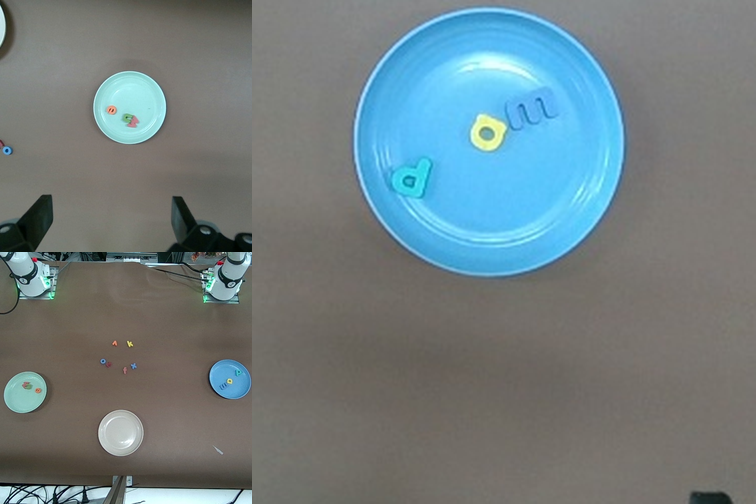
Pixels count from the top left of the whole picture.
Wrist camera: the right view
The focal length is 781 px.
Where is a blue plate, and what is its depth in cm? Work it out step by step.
Pixel: (528, 227)
Edges: (353, 142), (624, 142)
Apparent size = 624 - 353 = 271 px
Actual size ≈ 19.9 cm
Depth = focal length · actual size / apparent size = 781 · 19.9 / 271 = 57.4 cm
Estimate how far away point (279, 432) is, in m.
0.638
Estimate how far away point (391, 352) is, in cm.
62.7
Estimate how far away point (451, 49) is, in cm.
57.0
